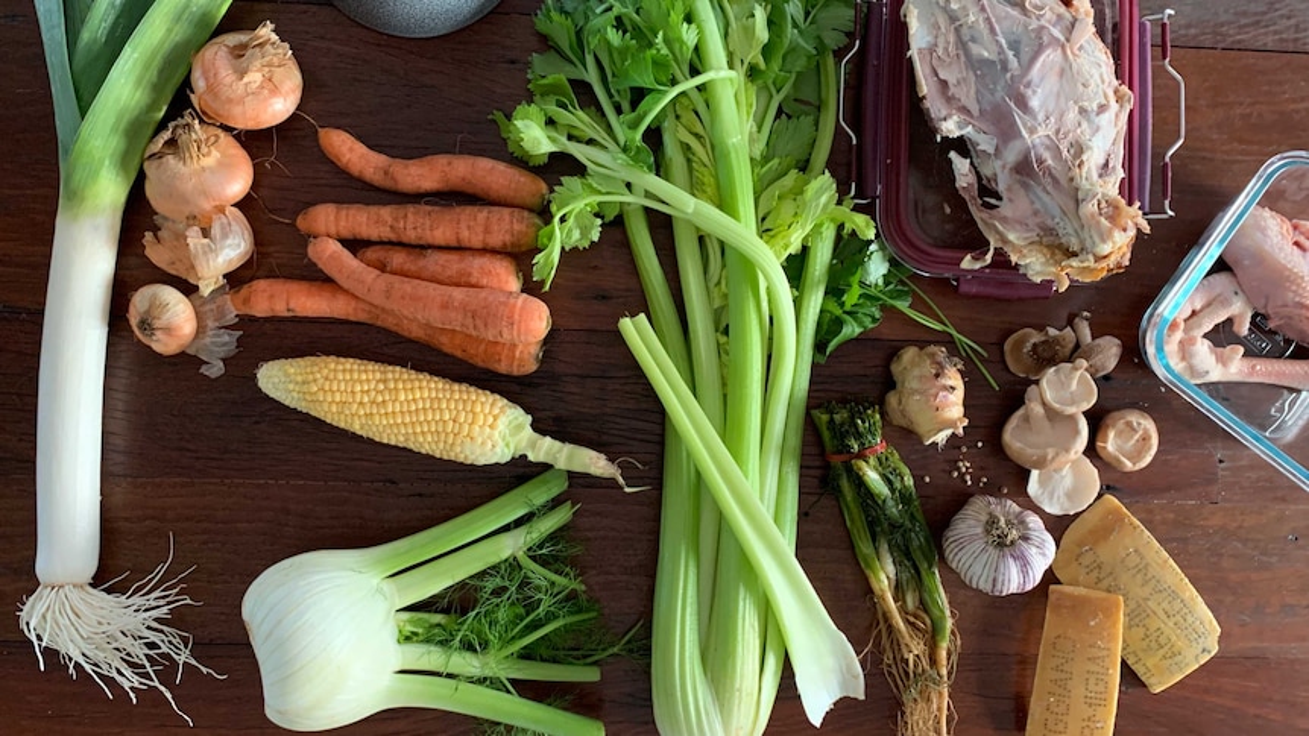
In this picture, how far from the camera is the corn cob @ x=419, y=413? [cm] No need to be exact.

Estimated at 62 cm.

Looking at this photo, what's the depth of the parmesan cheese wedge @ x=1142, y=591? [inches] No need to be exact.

Estimated at 27 in.

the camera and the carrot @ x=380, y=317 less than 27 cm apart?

No.

